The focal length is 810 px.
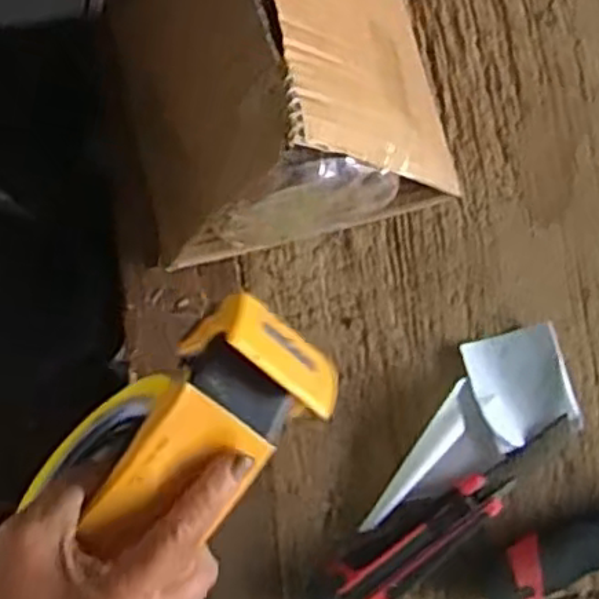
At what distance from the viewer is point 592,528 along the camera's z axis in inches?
20.64

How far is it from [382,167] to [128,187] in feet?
0.706

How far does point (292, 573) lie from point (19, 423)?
0.789 meters

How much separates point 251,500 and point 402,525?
10.2 cm

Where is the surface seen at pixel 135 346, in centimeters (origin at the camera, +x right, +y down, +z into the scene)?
(-11.3, 3.2, 56.8)

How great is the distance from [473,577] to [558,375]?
14.6 centimetres

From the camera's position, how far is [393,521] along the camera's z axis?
53.8cm

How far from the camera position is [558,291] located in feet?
1.841

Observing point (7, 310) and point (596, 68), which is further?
point (7, 310)

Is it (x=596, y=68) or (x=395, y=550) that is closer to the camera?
(x=395, y=550)

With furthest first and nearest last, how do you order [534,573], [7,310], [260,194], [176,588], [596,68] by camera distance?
1. [7,310]
2. [596,68]
3. [534,573]
4. [260,194]
5. [176,588]

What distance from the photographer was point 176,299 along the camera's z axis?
578 millimetres

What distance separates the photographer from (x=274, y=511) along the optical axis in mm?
545

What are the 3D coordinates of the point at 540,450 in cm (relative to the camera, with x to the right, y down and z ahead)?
(16.2, 10.2, 53.8)

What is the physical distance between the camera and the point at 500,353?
0.553 metres

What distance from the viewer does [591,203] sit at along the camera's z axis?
57.3cm

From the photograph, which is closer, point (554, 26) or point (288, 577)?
point (288, 577)

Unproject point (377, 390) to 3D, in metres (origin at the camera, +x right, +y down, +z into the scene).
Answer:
(0.054, 0.063, 0.558)

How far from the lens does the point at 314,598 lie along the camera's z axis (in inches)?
20.65

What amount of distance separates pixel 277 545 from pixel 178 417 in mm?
202

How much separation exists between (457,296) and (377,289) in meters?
0.057

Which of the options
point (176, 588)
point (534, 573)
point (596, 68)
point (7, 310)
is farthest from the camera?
point (7, 310)

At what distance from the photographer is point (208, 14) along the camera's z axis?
591 mm
